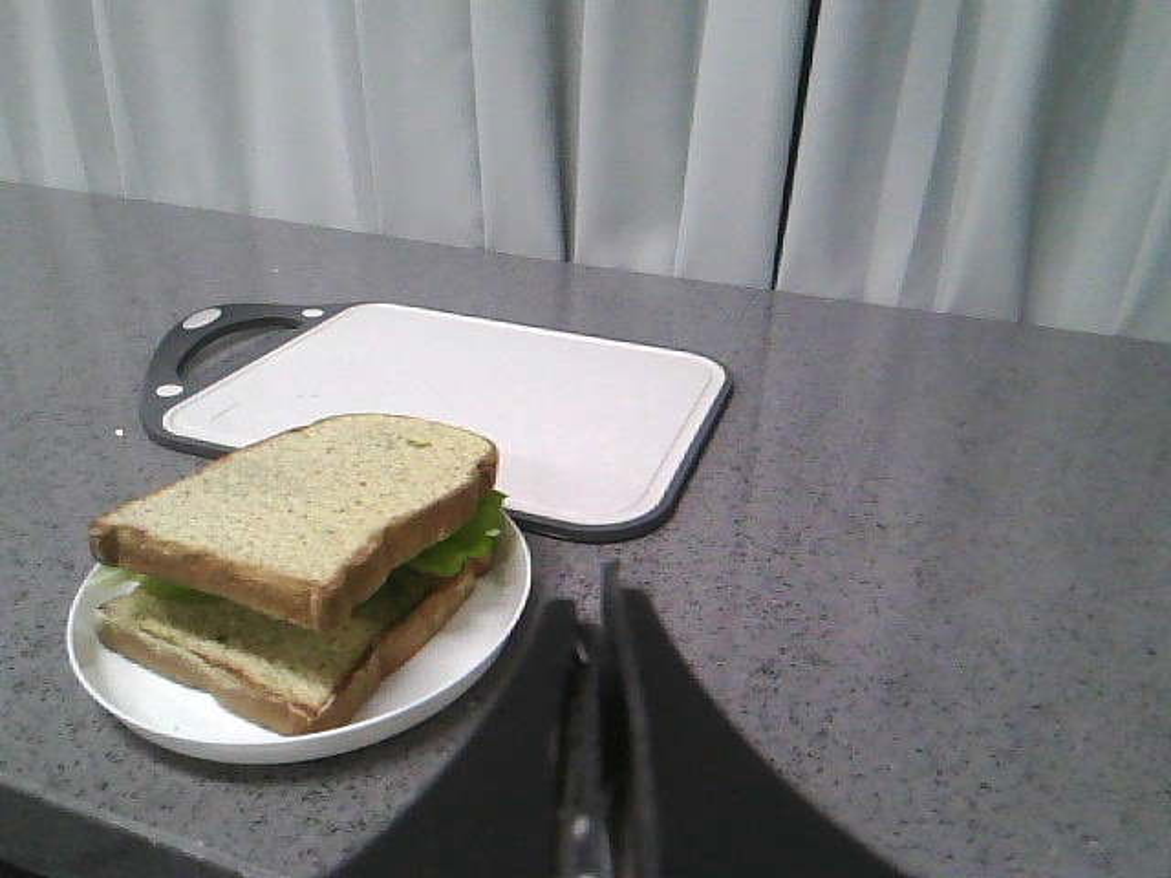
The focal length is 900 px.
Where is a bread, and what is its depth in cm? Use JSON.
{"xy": [290, 525], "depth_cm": 33.5}
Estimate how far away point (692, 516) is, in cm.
47.0
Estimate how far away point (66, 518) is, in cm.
45.4
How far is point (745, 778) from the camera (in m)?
0.07
